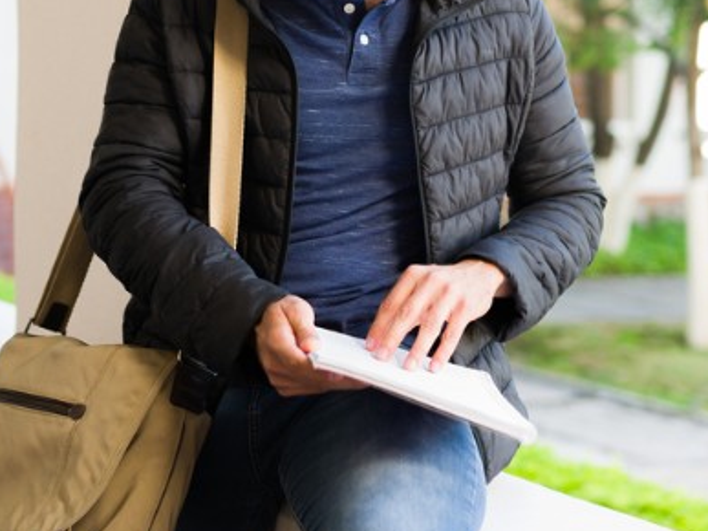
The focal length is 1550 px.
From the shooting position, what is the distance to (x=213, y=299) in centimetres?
164

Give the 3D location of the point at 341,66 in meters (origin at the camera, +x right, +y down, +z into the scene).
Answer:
(-0.01, -0.23, 1.78)

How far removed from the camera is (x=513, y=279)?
1.72 m

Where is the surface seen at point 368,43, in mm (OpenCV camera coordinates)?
(17, -255, 1772)

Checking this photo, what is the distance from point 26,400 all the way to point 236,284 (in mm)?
297

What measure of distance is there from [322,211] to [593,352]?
1016cm

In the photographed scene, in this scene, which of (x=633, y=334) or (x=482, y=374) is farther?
(x=633, y=334)

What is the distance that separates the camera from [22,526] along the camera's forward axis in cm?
167

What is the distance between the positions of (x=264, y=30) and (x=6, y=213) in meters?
13.2

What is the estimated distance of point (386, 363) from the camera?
1590 mm

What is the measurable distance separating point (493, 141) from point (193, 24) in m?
0.37

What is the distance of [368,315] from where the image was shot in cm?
181

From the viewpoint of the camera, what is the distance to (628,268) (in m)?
15.4

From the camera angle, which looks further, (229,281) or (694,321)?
(694,321)

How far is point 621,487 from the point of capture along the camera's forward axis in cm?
610

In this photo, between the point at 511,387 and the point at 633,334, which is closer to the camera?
the point at 511,387

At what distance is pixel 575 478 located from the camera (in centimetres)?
613

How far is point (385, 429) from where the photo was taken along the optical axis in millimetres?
1740

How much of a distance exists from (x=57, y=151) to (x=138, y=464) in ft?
2.98

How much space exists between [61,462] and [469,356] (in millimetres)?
472

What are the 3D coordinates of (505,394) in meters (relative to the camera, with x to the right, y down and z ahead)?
(0.18, 0.15, 1.87)
